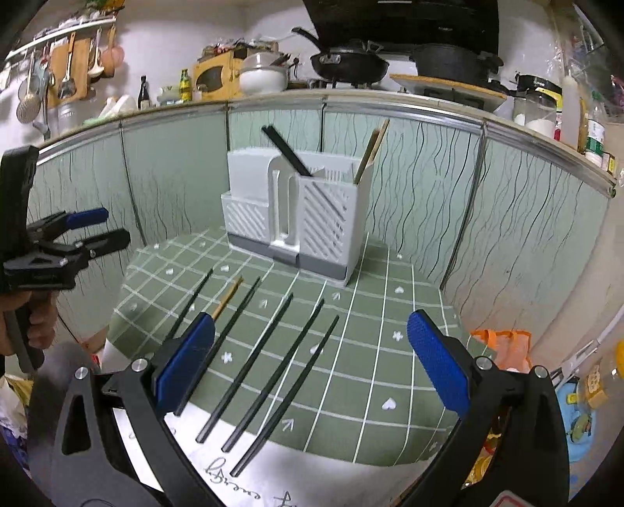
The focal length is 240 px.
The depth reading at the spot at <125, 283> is 34.2 centimeters.
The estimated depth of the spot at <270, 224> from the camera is 37.7 centimeters.
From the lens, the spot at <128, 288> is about 33.1 centimeters away.
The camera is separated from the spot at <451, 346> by 7.7 centimeters.
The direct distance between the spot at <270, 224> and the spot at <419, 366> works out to 29.9 centimeters.
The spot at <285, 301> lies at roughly 34.1 centimeters from the camera.
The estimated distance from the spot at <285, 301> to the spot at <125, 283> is 30.4 centimeters.
